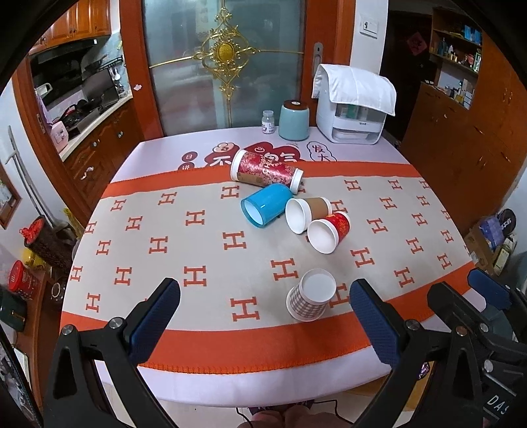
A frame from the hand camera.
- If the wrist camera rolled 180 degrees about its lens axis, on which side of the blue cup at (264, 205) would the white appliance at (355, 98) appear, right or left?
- left
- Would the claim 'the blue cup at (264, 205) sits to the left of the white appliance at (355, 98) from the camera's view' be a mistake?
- no
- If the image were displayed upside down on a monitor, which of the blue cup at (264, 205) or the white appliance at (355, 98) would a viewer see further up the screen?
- the blue cup
